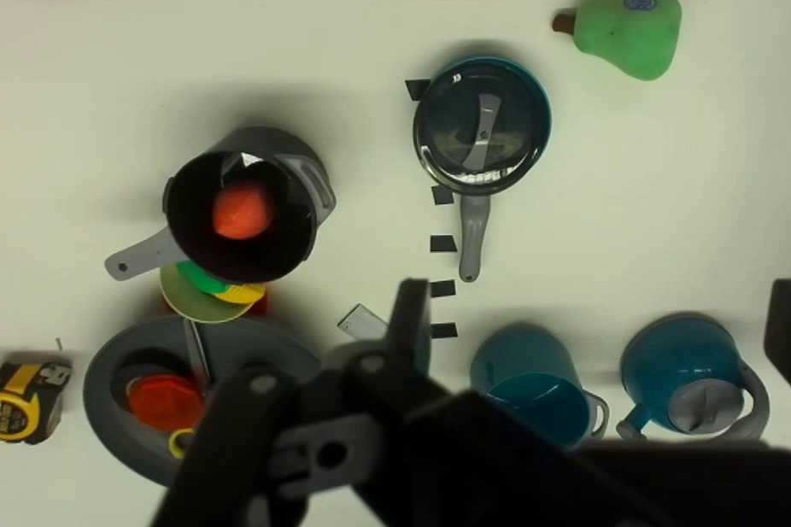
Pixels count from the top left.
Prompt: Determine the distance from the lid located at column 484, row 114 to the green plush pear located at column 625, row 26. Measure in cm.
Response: ~12.9 centimeters

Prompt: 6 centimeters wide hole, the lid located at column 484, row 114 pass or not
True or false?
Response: false

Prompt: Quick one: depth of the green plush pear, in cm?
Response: ~47.7 centimeters

